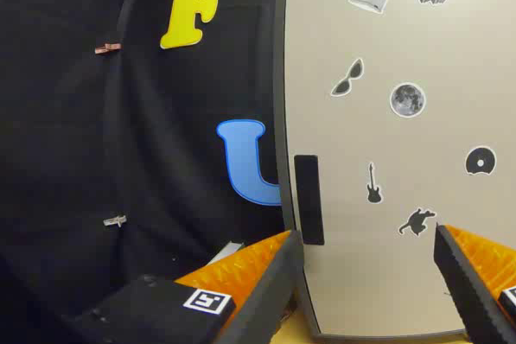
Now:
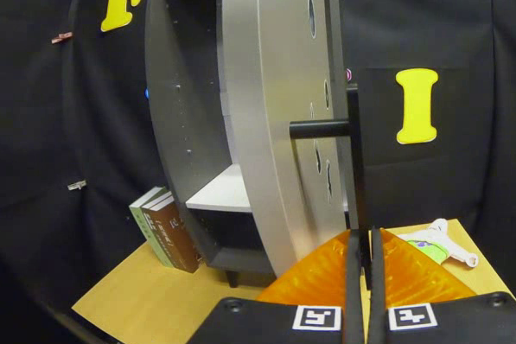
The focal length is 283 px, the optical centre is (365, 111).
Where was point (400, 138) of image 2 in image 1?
hidden
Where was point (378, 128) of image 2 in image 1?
hidden
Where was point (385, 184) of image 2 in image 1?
hidden
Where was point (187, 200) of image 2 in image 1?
hidden
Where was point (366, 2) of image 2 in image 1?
hidden
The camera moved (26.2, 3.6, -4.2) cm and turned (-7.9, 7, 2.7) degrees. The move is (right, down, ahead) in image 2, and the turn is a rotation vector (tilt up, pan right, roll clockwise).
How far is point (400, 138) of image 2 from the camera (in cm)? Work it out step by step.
Same point in image 1: hidden, so can't triangulate
Depth ≈ 106.1 cm
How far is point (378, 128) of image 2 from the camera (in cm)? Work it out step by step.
Same point in image 1: hidden, so can't triangulate
Depth ≈ 104.1 cm
